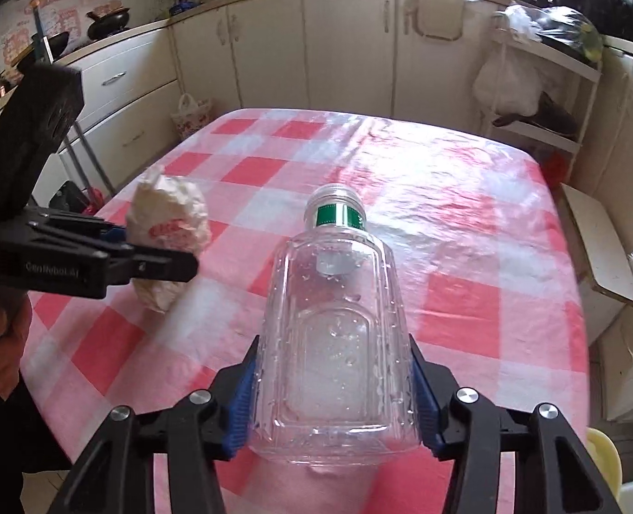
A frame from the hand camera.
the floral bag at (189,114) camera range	1151 mm
